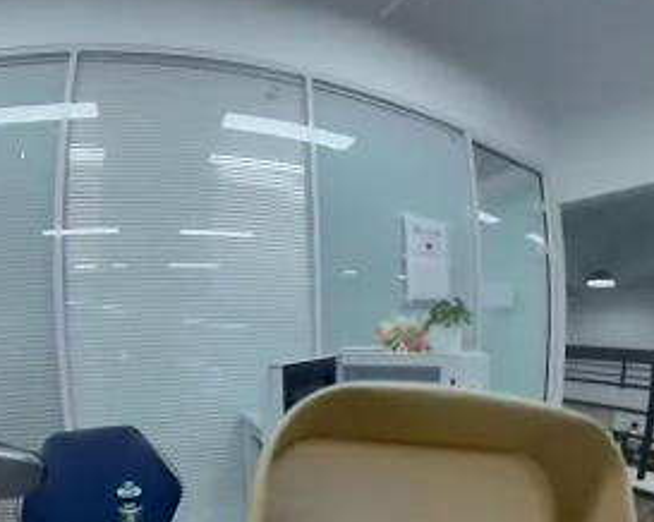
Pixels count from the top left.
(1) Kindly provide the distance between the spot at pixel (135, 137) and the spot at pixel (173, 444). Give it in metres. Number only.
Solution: 1.32
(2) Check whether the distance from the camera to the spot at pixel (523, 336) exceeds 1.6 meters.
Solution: Yes
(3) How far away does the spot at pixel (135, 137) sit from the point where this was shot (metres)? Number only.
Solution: 1.46
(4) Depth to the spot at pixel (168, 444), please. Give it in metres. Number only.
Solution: 1.23
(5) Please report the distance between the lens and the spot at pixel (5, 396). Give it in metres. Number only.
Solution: 0.97
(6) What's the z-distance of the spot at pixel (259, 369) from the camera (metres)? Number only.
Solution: 1.49
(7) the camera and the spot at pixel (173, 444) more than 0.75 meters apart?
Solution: Yes
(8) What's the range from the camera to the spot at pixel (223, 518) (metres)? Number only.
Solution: 1.26
